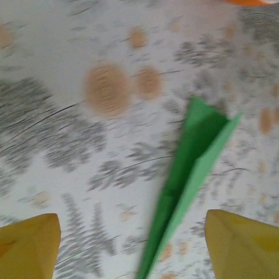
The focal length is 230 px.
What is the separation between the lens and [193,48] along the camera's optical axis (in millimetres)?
234

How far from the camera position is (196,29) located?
0.235 metres

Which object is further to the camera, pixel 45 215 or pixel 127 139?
pixel 127 139

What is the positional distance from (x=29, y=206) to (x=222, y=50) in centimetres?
25.1

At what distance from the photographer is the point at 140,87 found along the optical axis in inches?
7.67

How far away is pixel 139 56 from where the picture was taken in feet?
0.631

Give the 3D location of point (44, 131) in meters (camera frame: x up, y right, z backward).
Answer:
(0.005, -0.064, -0.148)

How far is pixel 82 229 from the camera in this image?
6.62 inches

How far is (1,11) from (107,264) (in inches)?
7.63

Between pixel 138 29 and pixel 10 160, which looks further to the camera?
pixel 138 29

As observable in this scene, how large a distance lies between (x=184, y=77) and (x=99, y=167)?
0.124 meters

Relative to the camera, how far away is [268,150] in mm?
347

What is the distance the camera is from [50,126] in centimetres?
15.0

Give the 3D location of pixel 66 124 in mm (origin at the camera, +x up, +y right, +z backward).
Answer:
(11, -52, -157)

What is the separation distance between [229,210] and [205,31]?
0.704 ft

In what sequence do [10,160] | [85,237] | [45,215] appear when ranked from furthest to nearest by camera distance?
[85,237] → [10,160] → [45,215]

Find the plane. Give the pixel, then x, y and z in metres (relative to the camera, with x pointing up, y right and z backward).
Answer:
(191,165), at (-0.027, 0.052, -0.231)

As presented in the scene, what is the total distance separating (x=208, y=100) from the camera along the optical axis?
0.253m
